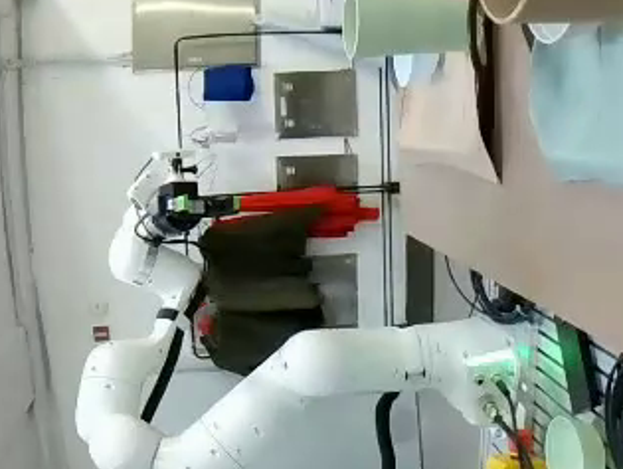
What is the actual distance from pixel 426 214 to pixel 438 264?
10.403 feet

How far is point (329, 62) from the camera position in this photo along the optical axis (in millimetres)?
4476

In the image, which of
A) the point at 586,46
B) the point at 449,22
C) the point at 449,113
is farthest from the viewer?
the point at 449,113

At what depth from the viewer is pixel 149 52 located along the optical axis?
4239mm

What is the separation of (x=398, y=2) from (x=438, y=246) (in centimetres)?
41.2

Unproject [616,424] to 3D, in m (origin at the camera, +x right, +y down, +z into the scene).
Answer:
(0.369, 0.225, 0.793)

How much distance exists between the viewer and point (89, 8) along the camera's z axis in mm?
4151

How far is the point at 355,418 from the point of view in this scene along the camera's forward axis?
4492 millimetres

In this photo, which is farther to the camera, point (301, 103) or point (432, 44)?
point (301, 103)

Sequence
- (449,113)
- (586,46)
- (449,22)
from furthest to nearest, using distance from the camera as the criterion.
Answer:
(449,113), (449,22), (586,46)

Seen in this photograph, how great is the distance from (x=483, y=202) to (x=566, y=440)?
1.070 feet

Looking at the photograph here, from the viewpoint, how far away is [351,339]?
1.080 meters

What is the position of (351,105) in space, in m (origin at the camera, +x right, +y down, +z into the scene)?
(0.246, -0.828, 4.556)

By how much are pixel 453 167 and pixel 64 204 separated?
373.6 cm

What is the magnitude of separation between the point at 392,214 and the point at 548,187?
4.007m

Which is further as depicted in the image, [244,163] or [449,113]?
[244,163]

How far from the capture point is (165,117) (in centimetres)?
431.5

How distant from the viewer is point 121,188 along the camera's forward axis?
4342mm

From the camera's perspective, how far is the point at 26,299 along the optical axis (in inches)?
159.58

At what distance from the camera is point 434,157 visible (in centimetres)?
103.1

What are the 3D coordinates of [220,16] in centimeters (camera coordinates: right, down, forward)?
(-56.5, -134.0, 426.2)

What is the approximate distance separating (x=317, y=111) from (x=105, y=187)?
55.23 inches
